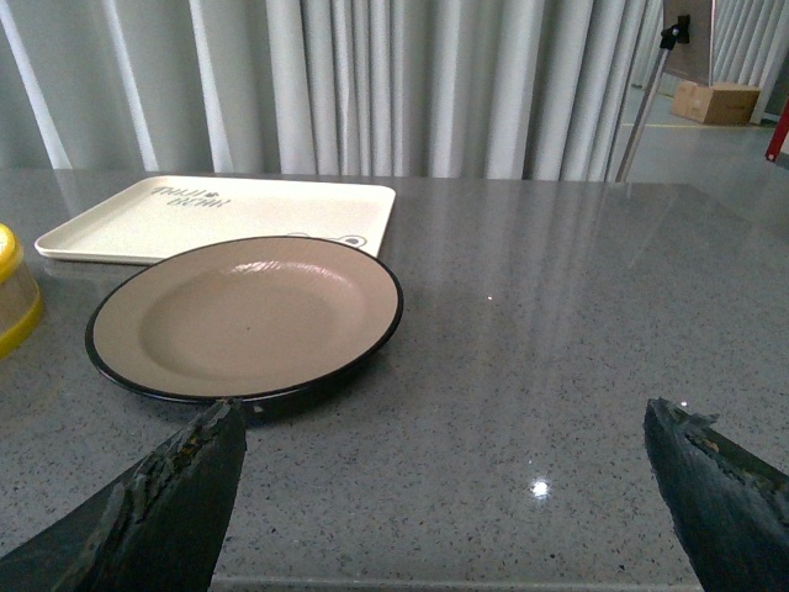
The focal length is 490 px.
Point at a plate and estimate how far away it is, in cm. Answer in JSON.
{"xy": [250, 320], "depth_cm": 39.9}
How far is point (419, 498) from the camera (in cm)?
27.3
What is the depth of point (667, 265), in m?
0.537
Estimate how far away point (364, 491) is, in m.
0.277
